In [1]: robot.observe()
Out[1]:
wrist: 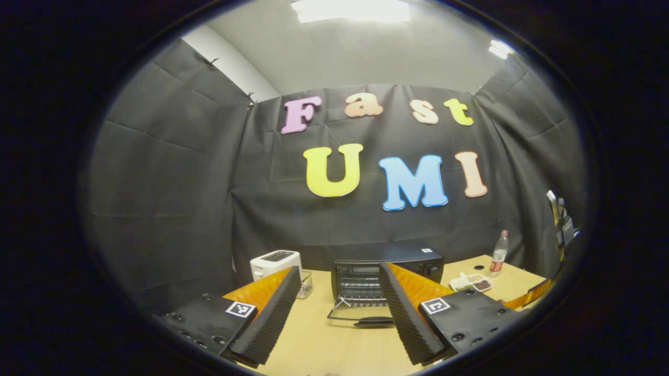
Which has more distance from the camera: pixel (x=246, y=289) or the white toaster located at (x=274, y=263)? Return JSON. {"answer": "white toaster located at (x=274, y=263)"}
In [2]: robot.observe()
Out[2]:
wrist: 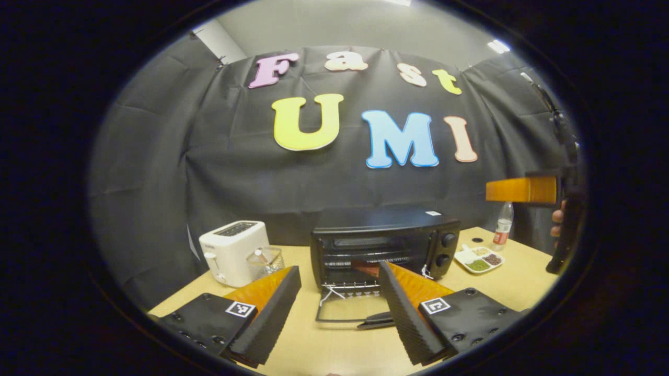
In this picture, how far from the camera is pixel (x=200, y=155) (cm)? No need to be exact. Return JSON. {"answer_cm": 64}
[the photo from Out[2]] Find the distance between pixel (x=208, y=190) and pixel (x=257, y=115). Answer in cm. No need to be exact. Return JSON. {"answer_cm": 49}
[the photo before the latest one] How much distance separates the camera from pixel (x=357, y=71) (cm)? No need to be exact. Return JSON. {"answer_cm": 194}
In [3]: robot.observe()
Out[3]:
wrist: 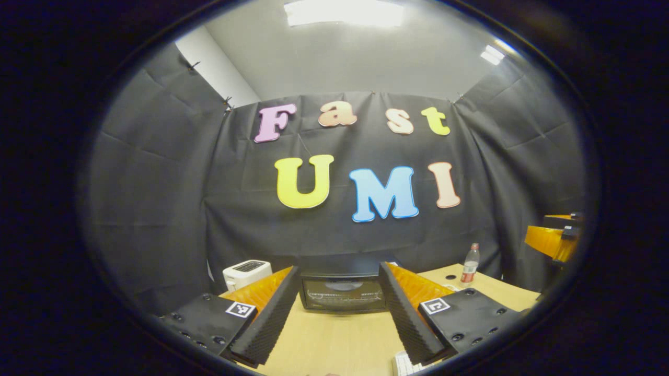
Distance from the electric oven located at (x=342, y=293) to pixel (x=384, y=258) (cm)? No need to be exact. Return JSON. {"answer_cm": 24}
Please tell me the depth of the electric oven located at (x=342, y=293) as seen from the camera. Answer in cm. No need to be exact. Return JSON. {"answer_cm": 46}
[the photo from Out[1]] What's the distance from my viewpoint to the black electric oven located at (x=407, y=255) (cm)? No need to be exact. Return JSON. {"answer_cm": 48}
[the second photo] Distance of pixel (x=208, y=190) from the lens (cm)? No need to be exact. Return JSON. {"answer_cm": 66}
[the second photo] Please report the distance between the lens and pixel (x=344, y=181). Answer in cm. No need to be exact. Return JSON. {"answer_cm": 71}
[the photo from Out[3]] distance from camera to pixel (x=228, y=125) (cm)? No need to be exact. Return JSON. {"answer_cm": 103}
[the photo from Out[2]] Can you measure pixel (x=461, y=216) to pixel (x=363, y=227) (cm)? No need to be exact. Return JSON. {"answer_cm": 71}
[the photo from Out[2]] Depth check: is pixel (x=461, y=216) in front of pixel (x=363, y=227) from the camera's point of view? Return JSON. {"answer": false}
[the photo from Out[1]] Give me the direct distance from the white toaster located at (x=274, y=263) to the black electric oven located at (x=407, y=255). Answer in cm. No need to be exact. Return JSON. {"answer_cm": 47}
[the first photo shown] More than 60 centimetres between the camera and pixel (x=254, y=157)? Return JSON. {"answer": true}
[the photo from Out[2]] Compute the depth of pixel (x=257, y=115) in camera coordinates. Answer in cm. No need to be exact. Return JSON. {"answer_cm": 69}
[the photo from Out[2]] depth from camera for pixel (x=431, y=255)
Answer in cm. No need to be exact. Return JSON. {"answer_cm": 34}
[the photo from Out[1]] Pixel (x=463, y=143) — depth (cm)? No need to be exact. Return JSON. {"answer_cm": 82}
